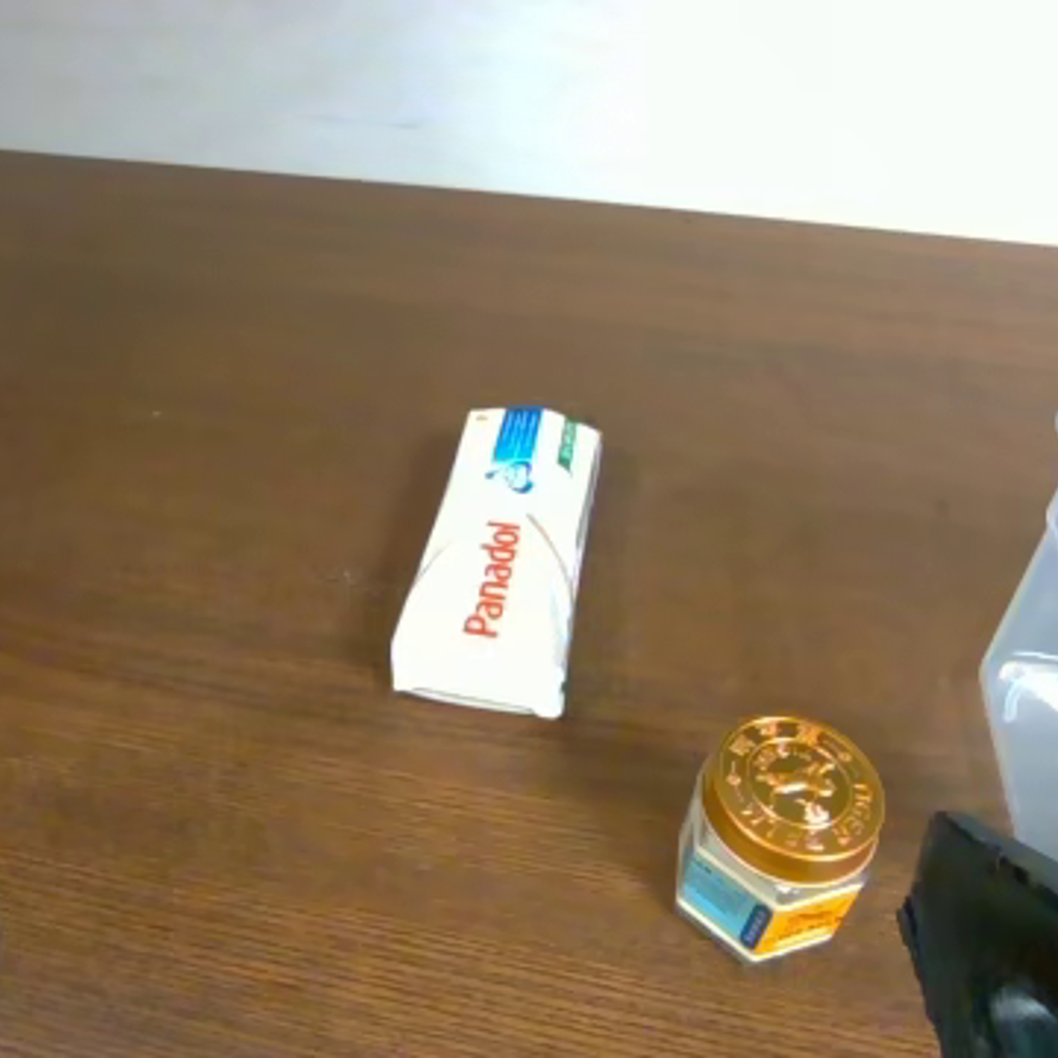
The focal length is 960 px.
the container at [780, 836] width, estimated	39 mm
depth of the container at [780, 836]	206 mm
